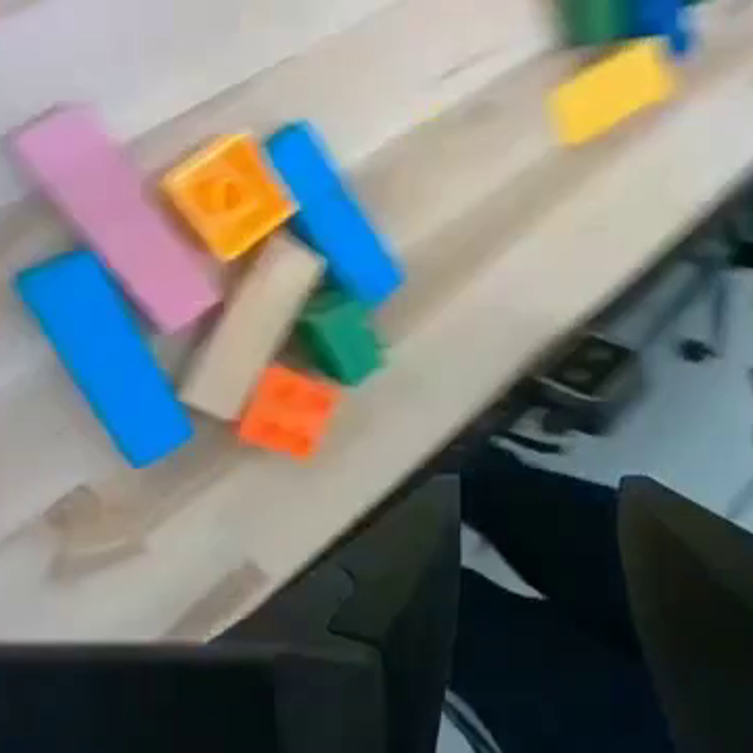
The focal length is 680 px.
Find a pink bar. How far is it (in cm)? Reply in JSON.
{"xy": [120, 210], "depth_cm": 21.6}
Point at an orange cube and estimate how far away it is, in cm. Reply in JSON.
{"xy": [231, 193], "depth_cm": 23.2}
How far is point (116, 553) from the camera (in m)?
0.260
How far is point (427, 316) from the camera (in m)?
0.321
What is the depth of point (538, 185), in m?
0.342
